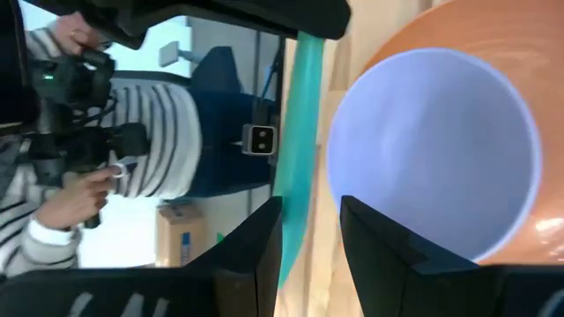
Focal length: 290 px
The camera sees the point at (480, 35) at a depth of 9in.
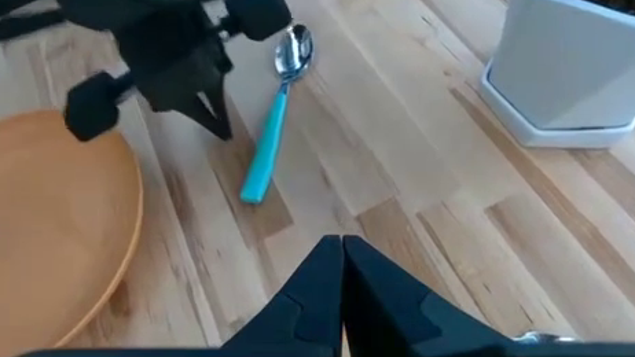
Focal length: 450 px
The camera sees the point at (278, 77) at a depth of 18in.
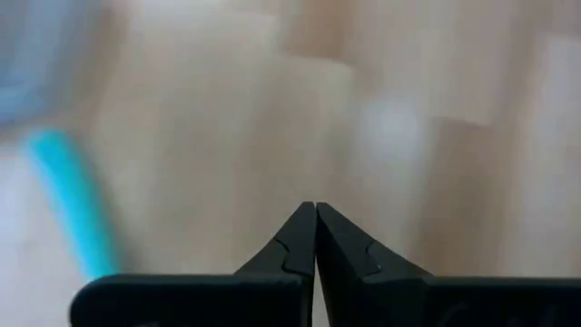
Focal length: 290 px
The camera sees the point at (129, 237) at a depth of 6in.
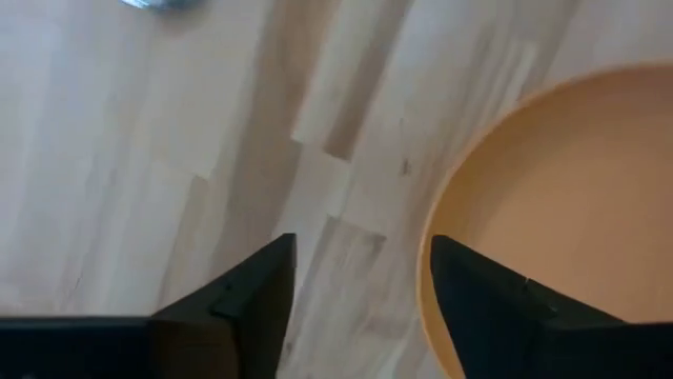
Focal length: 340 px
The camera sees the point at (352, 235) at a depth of 10in.
